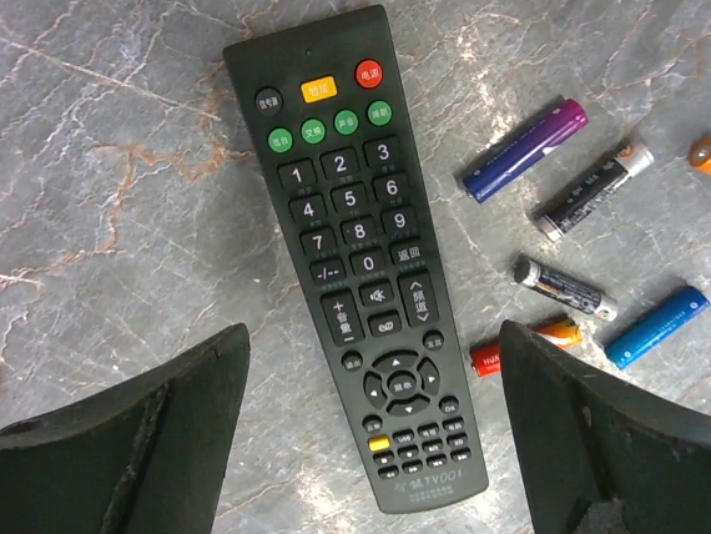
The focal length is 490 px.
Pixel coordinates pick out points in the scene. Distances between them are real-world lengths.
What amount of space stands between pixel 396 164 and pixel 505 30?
5.3 cm

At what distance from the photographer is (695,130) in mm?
161

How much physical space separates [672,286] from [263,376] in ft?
0.55

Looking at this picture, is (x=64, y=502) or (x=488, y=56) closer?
(x=64, y=502)

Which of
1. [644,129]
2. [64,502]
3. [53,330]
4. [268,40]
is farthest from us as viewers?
[53,330]

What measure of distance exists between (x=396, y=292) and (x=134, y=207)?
3.63 inches

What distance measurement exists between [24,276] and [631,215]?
219mm

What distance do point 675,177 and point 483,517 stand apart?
18.1 cm

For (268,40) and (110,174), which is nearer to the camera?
(268,40)

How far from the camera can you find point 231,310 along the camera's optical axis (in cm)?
18.5

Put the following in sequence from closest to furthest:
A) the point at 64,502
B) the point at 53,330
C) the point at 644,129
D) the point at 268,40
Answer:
the point at 64,502 → the point at 268,40 → the point at 644,129 → the point at 53,330

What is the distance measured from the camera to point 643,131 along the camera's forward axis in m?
0.16

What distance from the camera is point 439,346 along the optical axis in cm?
16.8

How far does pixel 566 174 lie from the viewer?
0.17 metres

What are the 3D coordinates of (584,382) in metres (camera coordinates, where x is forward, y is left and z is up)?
(0.092, -0.044, -0.022)

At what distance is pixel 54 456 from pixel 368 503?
0.638ft

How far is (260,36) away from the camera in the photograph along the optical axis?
13.4 cm

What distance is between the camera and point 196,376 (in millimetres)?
114

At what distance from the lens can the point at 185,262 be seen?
0.577 ft

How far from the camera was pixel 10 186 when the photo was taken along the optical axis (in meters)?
0.16

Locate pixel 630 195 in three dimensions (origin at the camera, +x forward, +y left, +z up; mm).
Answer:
(170, -99, 26)

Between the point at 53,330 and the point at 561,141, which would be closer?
the point at 561,141

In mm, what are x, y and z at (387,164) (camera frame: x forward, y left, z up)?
(145, -9, 30)
